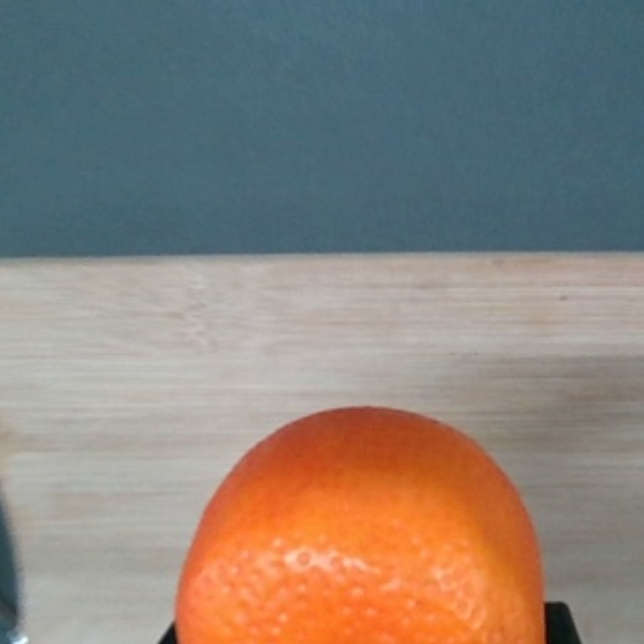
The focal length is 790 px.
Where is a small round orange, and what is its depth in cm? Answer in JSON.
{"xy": [362, 610], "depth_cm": 11.8}
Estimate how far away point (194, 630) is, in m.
0.13
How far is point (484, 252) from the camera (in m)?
0.29
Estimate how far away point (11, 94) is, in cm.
28.6
